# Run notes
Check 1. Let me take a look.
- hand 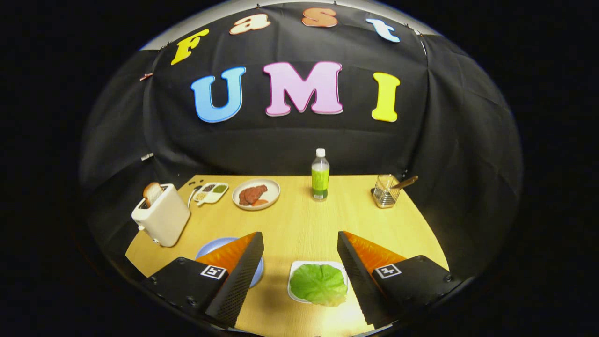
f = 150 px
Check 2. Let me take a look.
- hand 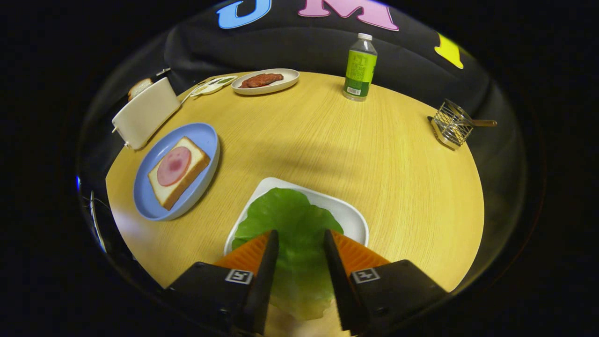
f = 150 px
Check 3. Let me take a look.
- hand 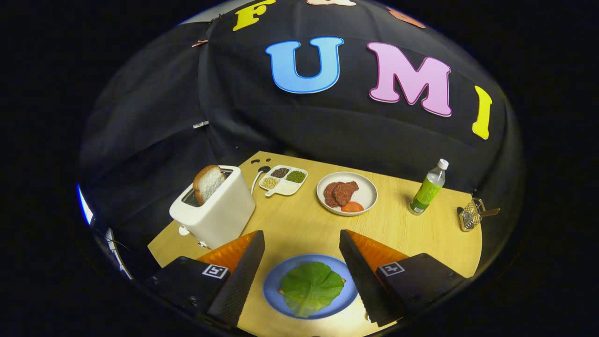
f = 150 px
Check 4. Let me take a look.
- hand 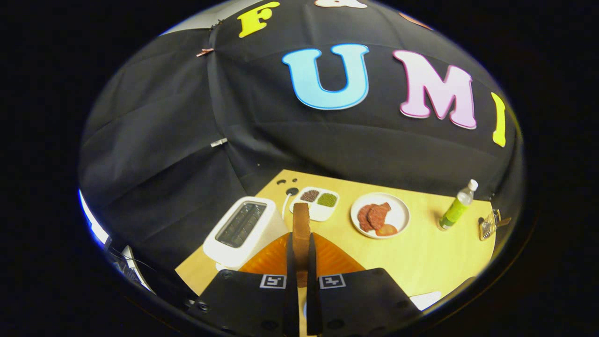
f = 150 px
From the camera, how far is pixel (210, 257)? 22.1 cm
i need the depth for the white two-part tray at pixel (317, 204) 52.4 cm
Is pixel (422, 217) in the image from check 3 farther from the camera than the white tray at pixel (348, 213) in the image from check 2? yes
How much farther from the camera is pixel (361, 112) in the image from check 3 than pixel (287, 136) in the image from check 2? 25.7 cm
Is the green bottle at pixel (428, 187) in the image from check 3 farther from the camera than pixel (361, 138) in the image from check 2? yes
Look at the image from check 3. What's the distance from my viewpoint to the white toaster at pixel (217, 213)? 27.7 cm
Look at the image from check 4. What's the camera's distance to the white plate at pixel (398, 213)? 42.8 cm
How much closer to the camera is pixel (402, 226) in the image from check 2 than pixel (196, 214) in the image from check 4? 53.9 cm
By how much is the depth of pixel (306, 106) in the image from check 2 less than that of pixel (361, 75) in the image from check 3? 11.0 cm
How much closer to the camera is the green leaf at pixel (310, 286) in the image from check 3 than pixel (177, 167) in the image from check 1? 56.8 cm
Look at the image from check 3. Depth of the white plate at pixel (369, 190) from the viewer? 48.5 cm
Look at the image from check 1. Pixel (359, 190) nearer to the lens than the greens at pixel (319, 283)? no
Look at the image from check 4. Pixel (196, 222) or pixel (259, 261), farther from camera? pixel (196, 222)
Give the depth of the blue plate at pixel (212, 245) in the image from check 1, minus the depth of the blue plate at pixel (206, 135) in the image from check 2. 10.3 cm
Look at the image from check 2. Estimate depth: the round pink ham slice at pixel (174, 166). 17.2 cm
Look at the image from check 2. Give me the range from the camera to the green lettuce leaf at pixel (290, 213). 15.3 cm
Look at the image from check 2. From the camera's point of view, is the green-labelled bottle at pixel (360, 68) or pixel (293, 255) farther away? the green-labelled bottle at pixel (360, 68)
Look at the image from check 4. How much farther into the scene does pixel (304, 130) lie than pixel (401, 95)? 27.0 cm
